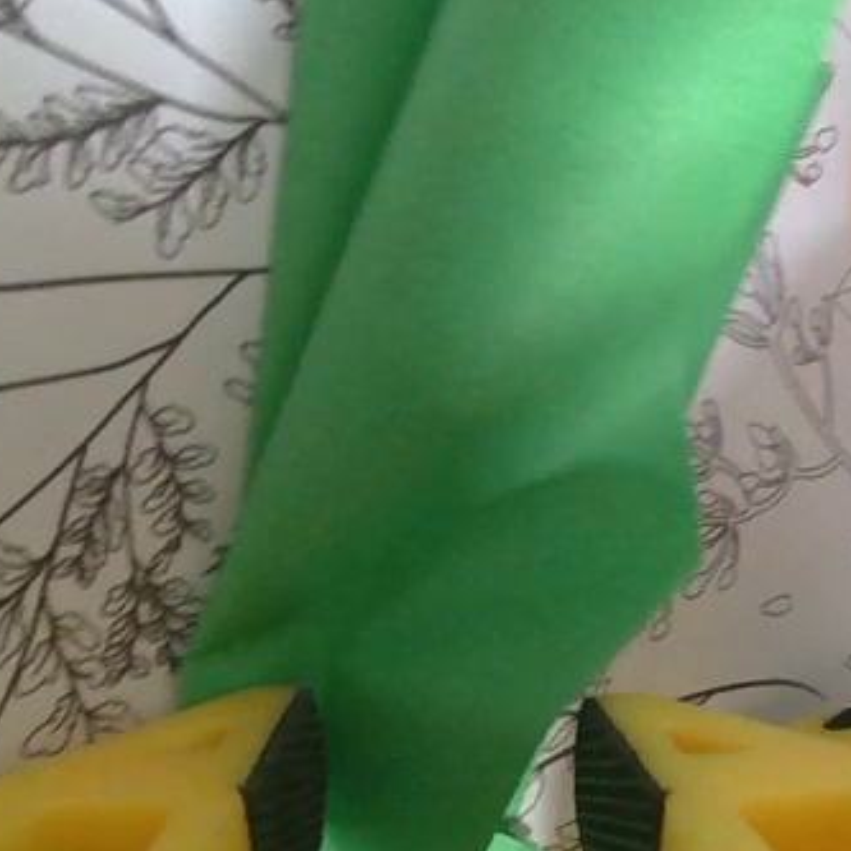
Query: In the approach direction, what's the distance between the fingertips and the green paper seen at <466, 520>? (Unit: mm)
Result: 9 mm in the pointing direction.
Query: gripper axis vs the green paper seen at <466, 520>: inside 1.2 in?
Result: Yes.
